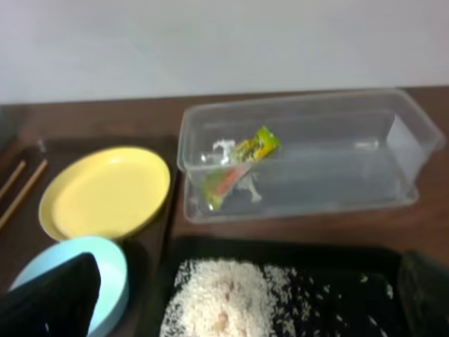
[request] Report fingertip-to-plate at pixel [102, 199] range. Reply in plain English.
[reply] The gap is 16.2 in.
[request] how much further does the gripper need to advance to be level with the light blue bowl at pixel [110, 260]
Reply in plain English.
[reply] I'd say 7.9 in.
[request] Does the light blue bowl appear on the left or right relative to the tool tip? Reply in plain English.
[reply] Left, as far as I can tell.
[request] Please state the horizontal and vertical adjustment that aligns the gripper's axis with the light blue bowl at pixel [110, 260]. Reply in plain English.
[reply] You'd move 6.1 in left and 6.8 in down.
